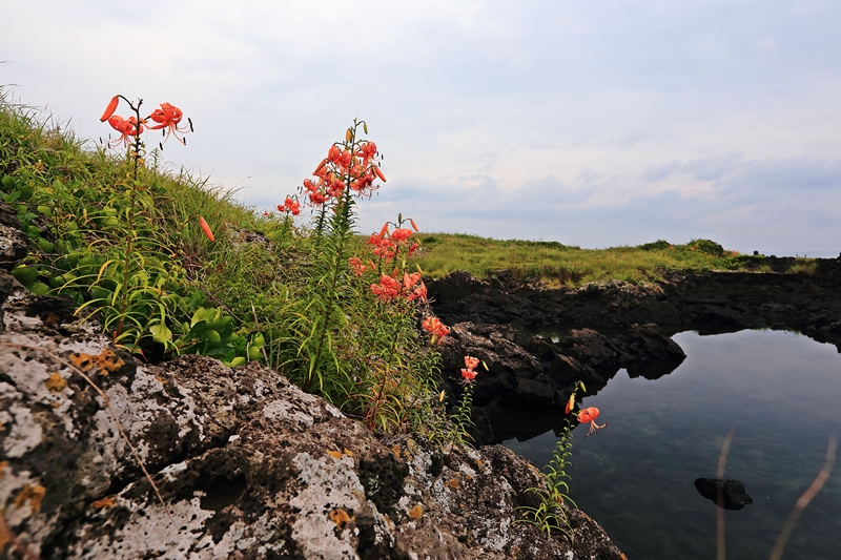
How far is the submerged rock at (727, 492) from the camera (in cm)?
281.0
